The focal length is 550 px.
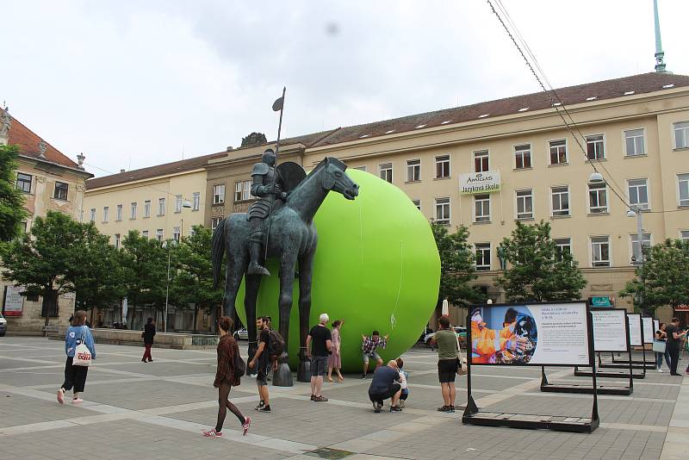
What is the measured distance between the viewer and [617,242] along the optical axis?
123 feet

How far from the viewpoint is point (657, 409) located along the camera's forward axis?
11141 mm

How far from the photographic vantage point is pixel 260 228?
1414cm

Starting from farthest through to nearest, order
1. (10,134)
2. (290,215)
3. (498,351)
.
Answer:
1. (10,134)
2. (290,215)
3. (498,351)

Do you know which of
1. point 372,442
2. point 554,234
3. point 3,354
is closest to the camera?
point 372,442

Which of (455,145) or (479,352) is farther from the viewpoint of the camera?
(455,145)

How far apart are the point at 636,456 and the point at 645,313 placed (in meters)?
28.3

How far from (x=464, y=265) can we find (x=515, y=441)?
30.6 metres

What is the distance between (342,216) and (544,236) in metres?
25.2

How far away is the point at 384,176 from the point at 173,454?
42087 millimetres

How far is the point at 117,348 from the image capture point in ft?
88.6

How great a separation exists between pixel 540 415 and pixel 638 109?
34.2m

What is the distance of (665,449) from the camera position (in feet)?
24.6

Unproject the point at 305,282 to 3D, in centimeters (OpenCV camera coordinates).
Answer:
(-100, 135, 1416)

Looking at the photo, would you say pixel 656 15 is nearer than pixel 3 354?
No

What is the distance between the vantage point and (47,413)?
30.4 ft

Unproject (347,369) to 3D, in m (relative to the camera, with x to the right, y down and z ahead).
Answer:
(0.09, 4.03, 15.98)

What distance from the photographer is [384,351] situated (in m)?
15.1

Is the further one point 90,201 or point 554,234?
point 90,201

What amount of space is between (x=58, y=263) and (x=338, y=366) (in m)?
32.2

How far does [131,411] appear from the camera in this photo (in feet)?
31.7

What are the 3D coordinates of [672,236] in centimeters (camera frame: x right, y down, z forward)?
(2110, 42, 3569)

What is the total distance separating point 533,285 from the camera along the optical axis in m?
35.3
